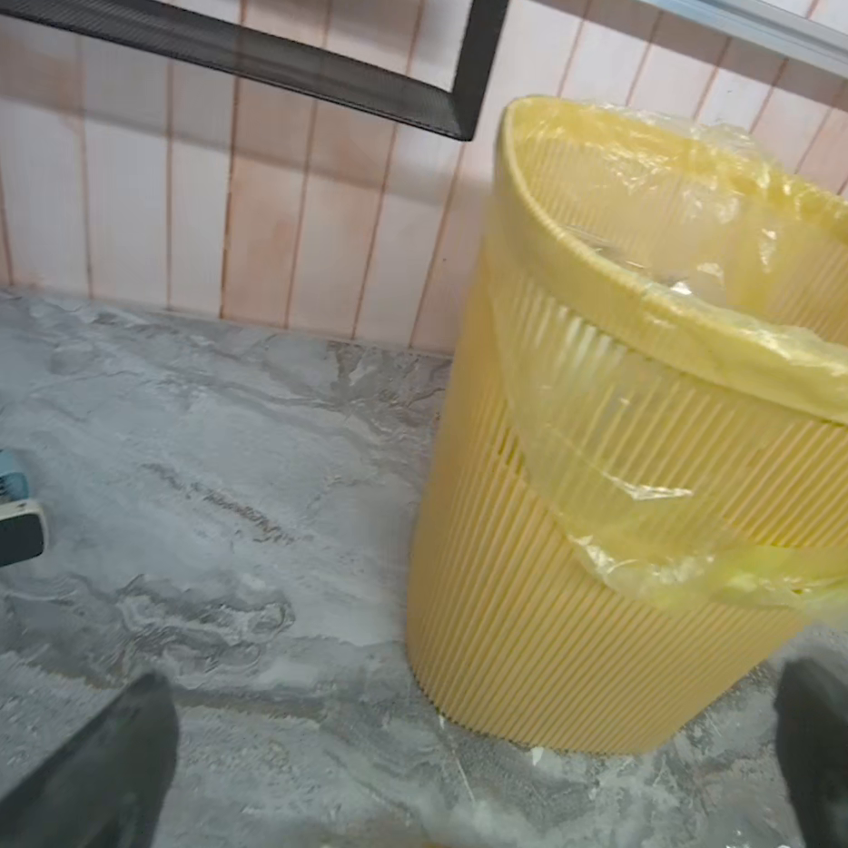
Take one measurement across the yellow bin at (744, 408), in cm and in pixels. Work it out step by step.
Actual span ≈ 31.2 cm
Opposite edges: (695, 713), (806, 182)
Span in pixels = sqrt((806 - 695)^2 + (713 - 182)^2) = 542 px
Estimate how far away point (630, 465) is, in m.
0.227
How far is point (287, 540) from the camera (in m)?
0.439
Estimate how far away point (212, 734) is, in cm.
33.5
